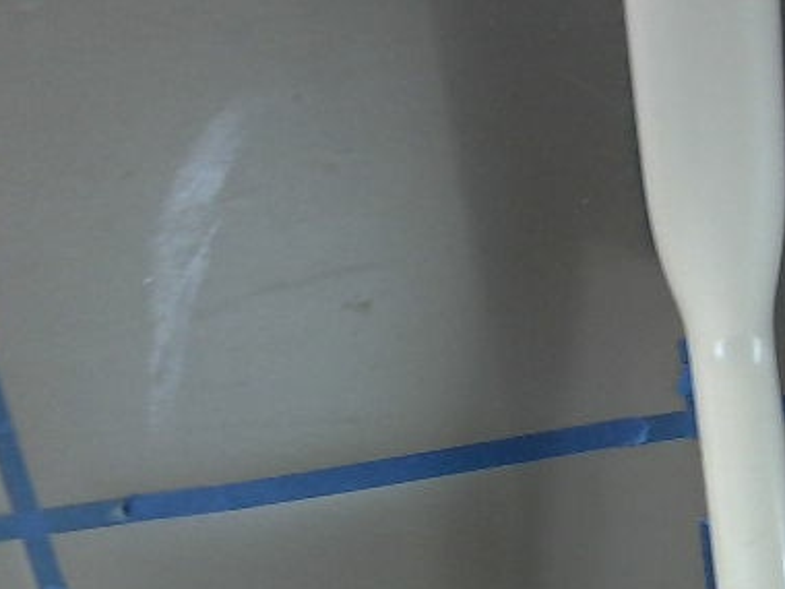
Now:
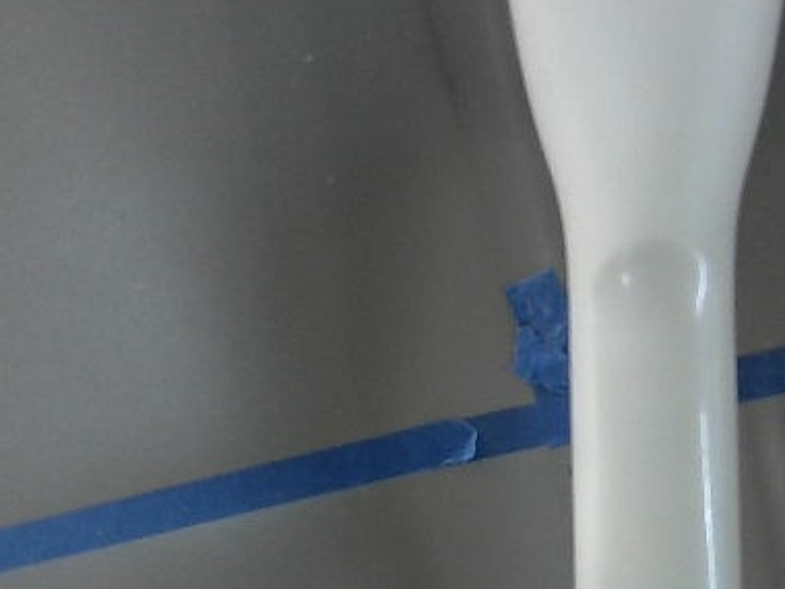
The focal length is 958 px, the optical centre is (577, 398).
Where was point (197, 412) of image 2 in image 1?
[477, 402]
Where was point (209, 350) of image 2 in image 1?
[492, 365]
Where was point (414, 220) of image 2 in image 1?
[628, 297]
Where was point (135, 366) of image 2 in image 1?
[444, 372]
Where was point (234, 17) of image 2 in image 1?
[541, 175]
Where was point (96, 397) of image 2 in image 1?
[416, 389]
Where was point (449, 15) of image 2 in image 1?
hidden
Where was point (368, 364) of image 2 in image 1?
[587, 380]
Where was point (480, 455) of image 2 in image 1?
[647, 440]
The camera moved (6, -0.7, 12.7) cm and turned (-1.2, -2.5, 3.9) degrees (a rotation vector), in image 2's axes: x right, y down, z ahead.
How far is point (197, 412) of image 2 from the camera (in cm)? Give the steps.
In image 1: (477, 402)
Lens distortion: small
Corrected for the turn = (477, 402) rotated by (1.2, 2.5, -3.9) degrees = (519, 387)
Shift in x = 519 - 197 = 322 px
Pixels from centre = 519 - 577 = -58 px
Depth = (focal length × move right - pixels from centre × move ahead) / shift = (958 × 6 - (-58) × 12.7) / 322 = (5748 - (-736.6)) / 322 = 6484.6 / 322 = 20.1 cm
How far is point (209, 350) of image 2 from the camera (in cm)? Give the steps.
In image 1: (492, 365)
Lens distortion: small
Corrected for the turn = (492, 365) rotated by (1.2, 2.5, -3.9) degrees = (531, 349)
Shift in x = 531 - 209 = 322 px
Pixels from centre = 531 - 577 = -46 px
Depth = (focal length × move right - pixels from centre × move ahead) / shift = (958 × 6 - (-46) × 12.7) / 322 = (5748 - (-584.2)) / 322 = 6332.2 / 322 = 19.7 cm
